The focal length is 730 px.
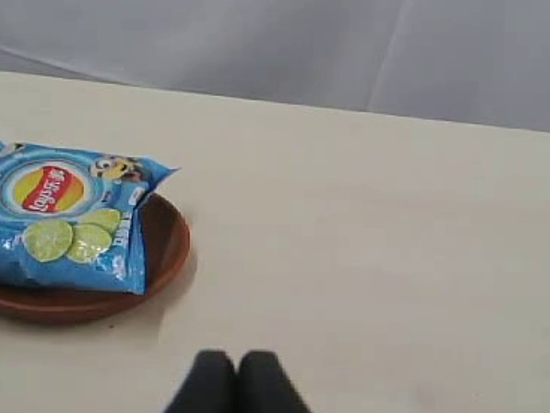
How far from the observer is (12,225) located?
38.0cm

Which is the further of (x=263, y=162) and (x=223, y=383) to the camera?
(x=263, y=162)

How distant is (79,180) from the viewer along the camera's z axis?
41.7cm

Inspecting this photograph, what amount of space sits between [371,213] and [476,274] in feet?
0.28

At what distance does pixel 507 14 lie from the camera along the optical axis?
0.84 m

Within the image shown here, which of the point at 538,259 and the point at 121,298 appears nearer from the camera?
the point at 121,298

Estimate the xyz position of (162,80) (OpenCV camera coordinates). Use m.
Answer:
(-0.154, -0.172, 0.996)

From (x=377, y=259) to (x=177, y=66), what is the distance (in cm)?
58.4

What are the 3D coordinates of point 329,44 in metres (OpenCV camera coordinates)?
(0.066, -0.199, 0.918)

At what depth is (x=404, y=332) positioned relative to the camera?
0.42 meters

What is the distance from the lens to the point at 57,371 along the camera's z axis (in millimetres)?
359

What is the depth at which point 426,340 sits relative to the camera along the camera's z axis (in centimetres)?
42.2

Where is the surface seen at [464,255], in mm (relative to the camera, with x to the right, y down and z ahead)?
(125, 32, 503)

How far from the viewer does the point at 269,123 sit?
0.64m

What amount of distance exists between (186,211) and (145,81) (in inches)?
21.21

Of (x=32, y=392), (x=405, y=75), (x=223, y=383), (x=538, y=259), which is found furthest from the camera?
(x=405, y=75)

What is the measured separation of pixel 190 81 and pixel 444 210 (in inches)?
20.92

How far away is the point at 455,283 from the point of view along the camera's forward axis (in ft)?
1.55

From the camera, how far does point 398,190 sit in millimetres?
567

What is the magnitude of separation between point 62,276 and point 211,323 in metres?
0.09

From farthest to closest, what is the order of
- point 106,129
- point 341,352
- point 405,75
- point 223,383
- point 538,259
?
point 405,75, point 106,129, point 538,259, point 341,352, point 223,383

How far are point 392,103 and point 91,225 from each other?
0.59m

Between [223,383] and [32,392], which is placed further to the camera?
[32,392]
